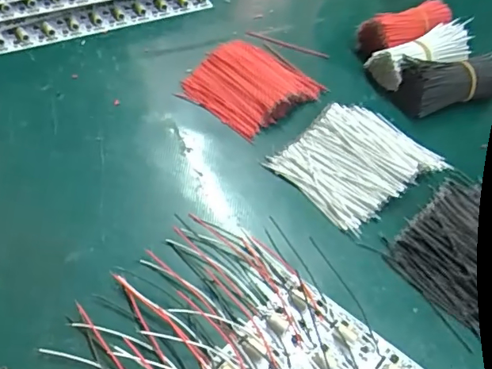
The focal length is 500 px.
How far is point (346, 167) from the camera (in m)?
0.38
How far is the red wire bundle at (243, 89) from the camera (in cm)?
43.1
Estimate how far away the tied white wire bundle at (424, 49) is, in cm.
45.0
